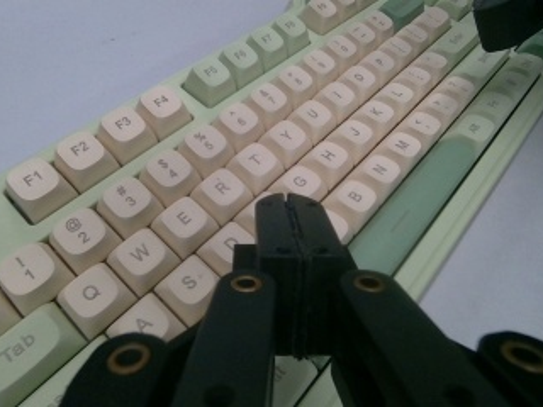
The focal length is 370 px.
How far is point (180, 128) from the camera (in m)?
0.158
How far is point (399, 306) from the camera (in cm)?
6.1
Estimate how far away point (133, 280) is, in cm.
11.7
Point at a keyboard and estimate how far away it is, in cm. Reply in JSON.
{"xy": [355, 109], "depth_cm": 17.5}
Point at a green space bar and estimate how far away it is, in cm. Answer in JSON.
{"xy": [382, 245], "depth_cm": 13.2}
